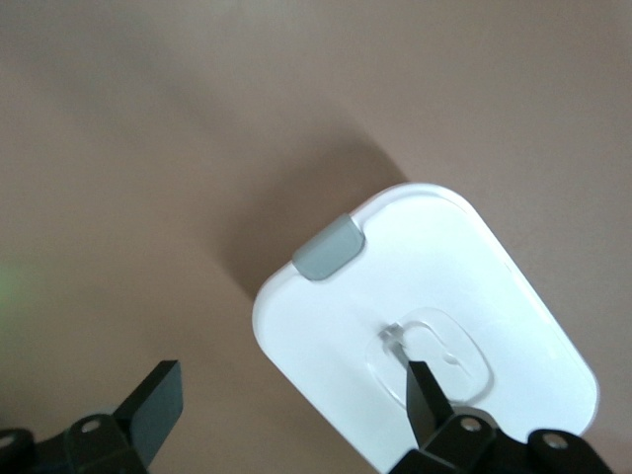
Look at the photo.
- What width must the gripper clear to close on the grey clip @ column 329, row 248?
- 0.037 meters, roughly.
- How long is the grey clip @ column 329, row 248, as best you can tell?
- Roughly 0.066 meters.
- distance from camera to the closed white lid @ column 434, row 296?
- I'd say 0.353 meters.
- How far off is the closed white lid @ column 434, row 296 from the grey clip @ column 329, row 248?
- About 0.108 meters.
